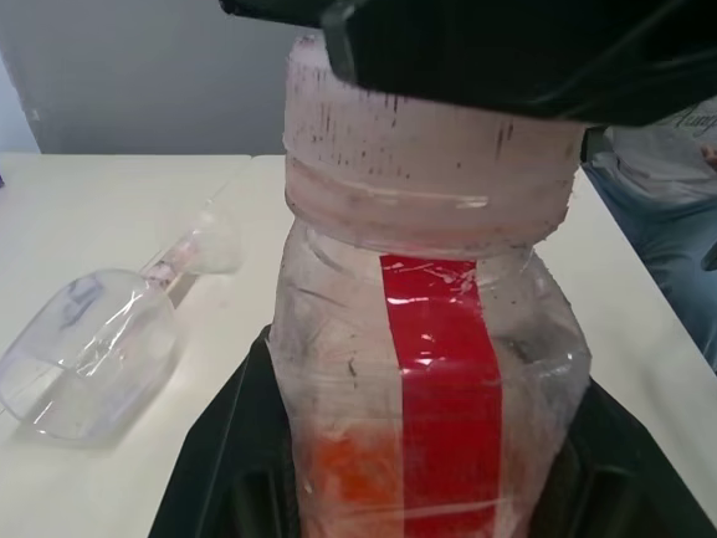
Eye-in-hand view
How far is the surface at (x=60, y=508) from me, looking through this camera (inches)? The surface at (x=60, y=508) has a depth from the camera of 8.4 in.
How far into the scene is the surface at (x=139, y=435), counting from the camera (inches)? The z-distance from the camera to the surface at (x=139, y=435) is 9.7 in.
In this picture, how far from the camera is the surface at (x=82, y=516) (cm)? Looking through the camera, the surface at (x=82, y=516) is about 21.0 cm away.
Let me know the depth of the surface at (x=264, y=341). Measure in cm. The camera is separated from the surface at (x=264, y=341) by 7.5 cm.
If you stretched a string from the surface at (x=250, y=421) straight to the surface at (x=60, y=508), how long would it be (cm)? A straight line from the surface at (x=250, y=421) to the surface at (x=60, y=508) would be 21.3 cm long.
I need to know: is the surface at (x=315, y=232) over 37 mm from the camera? Yes
